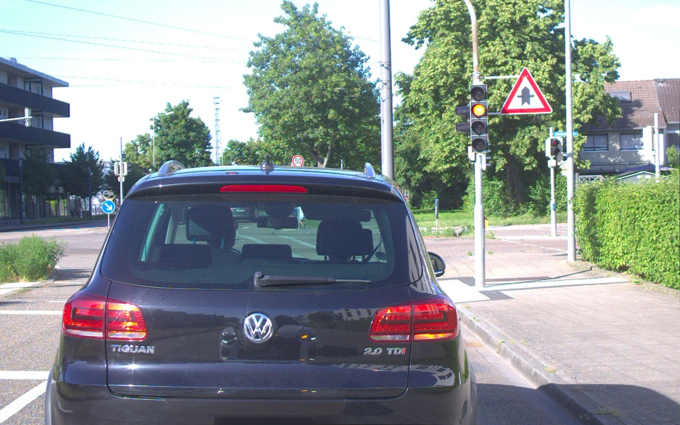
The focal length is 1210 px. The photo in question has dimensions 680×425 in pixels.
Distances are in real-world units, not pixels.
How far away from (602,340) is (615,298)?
4804 millimetres

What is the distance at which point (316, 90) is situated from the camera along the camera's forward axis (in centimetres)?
6636

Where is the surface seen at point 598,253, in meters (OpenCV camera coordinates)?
(4.87, 0.83, 22.70)

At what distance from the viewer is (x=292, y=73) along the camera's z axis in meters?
68.4

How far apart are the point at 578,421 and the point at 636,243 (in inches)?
459

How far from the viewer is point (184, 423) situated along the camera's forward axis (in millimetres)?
4590

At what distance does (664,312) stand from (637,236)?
17.7 ft

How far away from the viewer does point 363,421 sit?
4669 mm

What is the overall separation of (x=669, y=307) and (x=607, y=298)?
1.70m

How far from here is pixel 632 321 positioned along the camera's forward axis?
13504 millimetres

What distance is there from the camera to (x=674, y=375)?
9642 millimetres

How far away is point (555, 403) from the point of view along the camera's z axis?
935cm

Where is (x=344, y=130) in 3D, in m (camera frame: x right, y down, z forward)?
(0.39, -4.32, 67.53)

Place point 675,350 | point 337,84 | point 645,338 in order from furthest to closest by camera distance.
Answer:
point 337,84
point 645,338
point 675,350

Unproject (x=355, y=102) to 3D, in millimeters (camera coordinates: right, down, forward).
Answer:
(1001, -5808, 67114)

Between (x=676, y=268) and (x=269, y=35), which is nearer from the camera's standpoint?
(x=676, y=268)

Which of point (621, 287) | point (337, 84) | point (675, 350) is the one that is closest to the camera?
point (675, 350)

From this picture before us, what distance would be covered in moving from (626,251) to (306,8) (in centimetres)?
4935

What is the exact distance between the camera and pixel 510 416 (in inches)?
342

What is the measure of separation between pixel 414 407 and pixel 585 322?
30.6ft

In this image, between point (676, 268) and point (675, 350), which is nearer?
point (675, 350)

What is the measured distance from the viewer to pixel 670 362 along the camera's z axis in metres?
10.4

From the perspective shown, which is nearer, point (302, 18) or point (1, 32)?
point (1, 32)
